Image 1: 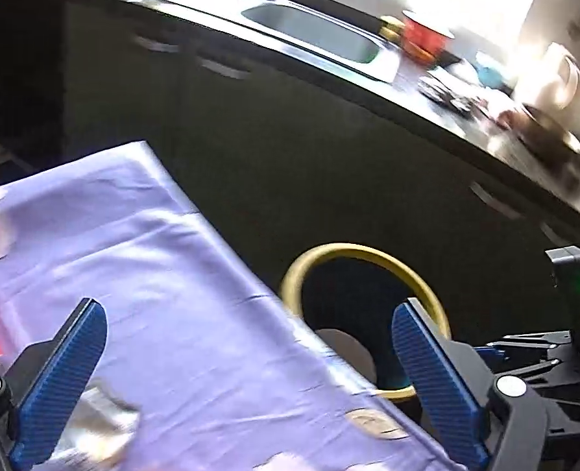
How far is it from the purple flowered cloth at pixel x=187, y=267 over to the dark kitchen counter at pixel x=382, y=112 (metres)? approx. 0.491m
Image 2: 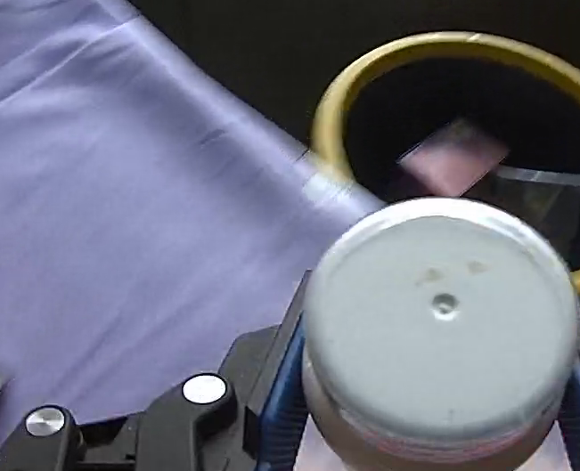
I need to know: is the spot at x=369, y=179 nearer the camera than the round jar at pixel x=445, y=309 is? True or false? false
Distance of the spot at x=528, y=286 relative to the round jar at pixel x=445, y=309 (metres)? approx. 0.012m
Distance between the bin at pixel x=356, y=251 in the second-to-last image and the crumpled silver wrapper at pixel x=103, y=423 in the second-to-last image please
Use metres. approx. 0.410m
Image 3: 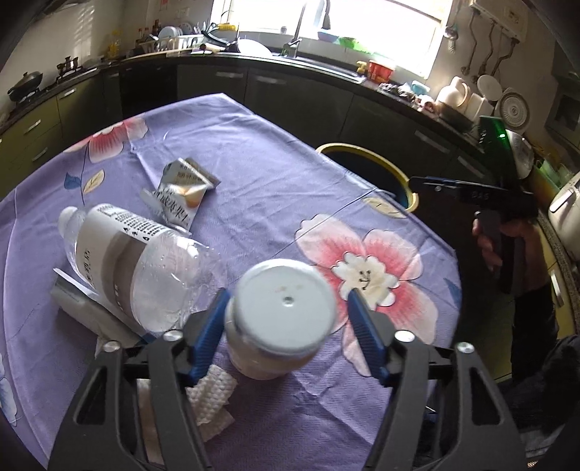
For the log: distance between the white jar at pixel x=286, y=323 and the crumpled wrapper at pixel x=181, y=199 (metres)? approx. 0.147m
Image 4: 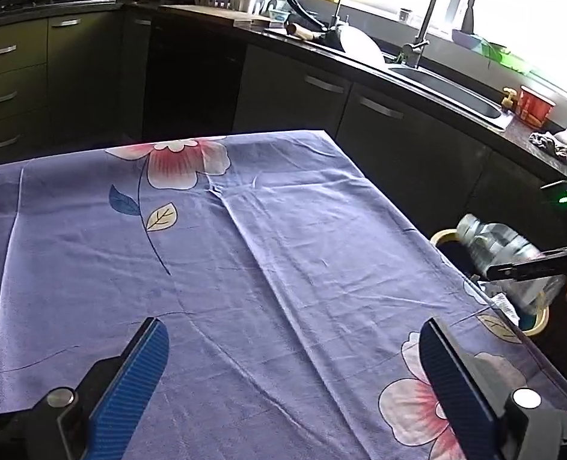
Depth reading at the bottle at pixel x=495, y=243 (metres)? approx. 0.451m
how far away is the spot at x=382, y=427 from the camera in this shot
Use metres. approx. 0.243m
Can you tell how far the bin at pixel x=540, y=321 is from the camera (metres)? approx. 0.431m
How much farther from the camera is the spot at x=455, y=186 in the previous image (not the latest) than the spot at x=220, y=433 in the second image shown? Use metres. 0.091m
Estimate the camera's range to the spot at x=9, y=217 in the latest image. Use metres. approx. 0.316m
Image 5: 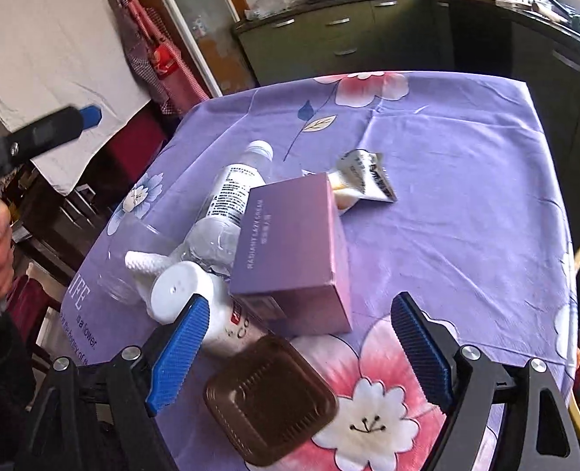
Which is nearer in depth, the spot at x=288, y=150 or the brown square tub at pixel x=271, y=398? the brown square tub at pixel x=271, y=398
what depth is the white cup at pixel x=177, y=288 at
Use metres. approx. 0.136m
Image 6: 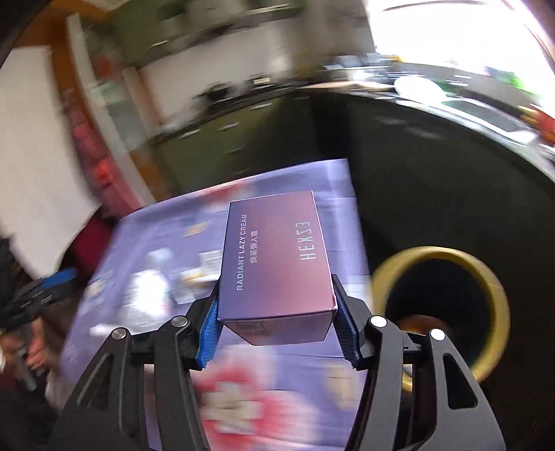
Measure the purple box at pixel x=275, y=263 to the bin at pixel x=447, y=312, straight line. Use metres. approx. 0.400m
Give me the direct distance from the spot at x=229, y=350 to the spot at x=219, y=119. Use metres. approx. 1.756m
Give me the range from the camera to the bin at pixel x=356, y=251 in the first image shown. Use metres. approx. 0.562m
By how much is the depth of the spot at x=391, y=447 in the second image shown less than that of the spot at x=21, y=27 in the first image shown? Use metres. 0.785m
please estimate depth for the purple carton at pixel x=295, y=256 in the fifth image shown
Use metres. approx. 0.132m
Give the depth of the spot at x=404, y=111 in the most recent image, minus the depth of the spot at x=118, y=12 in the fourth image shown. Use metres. -0.890m
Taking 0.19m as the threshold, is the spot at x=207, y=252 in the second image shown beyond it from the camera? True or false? true
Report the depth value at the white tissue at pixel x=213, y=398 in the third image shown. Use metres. approx. 0.103m
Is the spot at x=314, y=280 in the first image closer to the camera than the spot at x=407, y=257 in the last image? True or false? false
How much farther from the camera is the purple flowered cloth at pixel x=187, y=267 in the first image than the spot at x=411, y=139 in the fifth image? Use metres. 0.122m
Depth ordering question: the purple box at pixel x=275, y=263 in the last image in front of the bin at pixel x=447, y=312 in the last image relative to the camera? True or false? true
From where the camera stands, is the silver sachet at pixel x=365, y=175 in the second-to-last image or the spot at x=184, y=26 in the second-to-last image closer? the silver sachet at pixel x=365, y=175 in the second-to-last image
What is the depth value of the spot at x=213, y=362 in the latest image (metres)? approx. 0.209m
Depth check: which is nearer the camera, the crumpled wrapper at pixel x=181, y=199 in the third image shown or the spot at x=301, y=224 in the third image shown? the crumpled wrapper at pixel x=181, y=199 in the third image shown
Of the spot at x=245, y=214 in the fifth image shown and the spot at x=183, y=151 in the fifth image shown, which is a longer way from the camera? the spot at x=183, y=151 in the fifth image shown
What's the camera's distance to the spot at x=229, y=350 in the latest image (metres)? approx. 0.218m
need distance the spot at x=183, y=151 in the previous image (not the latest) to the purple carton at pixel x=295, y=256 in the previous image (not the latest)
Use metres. approx. 0.404m
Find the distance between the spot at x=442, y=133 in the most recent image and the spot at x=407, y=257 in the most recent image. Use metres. approx. 0.438m
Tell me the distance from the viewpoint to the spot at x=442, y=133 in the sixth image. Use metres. approx. 0.423m
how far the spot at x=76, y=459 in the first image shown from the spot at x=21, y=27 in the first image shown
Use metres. approx. 1.179m
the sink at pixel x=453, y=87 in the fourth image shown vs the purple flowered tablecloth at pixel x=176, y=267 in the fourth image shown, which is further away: the sink
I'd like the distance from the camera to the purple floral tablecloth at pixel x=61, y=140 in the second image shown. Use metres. approx. 0.277m
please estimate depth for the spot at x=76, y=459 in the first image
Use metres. approx. 0.205m
